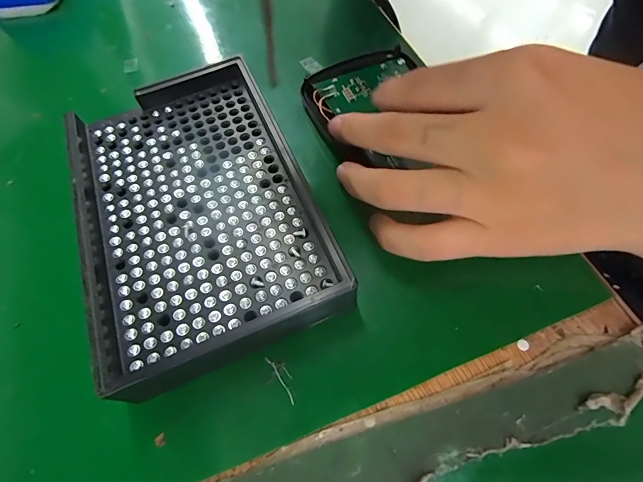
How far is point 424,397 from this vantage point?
12.8 cm

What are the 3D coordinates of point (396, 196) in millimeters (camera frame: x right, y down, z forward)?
(27, -16, 133)

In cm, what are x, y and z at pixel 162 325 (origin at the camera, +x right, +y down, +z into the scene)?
(-5.8, 3.1, 13.2)

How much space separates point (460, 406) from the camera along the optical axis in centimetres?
12.5

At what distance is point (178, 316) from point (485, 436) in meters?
0.11

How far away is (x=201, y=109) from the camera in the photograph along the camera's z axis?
181 mm

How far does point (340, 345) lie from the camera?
13.7 centimetres

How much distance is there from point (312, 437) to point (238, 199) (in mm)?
96

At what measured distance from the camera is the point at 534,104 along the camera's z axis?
107 mm

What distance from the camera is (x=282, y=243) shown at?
143mm

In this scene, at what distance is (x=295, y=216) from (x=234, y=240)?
0.03m

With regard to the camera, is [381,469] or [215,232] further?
[215,232]

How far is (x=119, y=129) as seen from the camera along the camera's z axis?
7.07 inches

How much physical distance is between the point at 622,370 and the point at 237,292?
0.14 metres

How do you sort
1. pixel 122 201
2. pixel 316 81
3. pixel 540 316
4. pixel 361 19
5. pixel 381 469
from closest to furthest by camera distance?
pixel 381 469 → pixel 540 316 → pixel 122 201 → pixel 316 81 → pixel 361 19

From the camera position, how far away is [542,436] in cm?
11.8

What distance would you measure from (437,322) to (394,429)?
0.136 ft

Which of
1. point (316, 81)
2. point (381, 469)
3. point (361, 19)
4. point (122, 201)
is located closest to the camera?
point (381, 469)

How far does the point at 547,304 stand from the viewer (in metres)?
0.14

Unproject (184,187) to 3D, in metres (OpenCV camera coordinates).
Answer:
(-0.061, -0.024, 0.160)

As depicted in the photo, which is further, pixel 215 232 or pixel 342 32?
pixel 342 32

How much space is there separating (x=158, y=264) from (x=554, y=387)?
0.15 m
